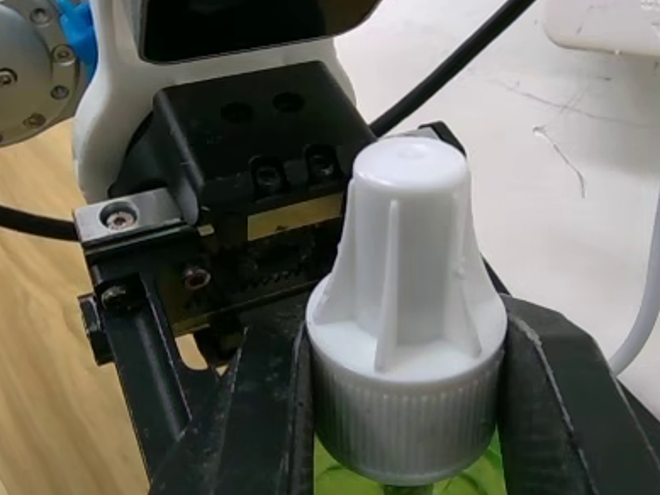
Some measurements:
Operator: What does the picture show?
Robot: A robot gripper with black fingers holds a green container with a white top, near a white surface and a wood-look floor.
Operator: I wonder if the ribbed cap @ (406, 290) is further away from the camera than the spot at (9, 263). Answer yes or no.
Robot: no
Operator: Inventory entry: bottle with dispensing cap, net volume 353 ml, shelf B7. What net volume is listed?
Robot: 353 ml
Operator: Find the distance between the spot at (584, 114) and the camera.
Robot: about 28.2 cm
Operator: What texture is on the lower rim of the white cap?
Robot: It has fine vertical ridges all the way around.
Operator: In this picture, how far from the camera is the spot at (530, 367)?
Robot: about 7.6 cm
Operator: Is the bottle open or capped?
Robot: Capped
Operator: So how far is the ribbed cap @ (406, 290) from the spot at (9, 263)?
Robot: about 42.9 cm
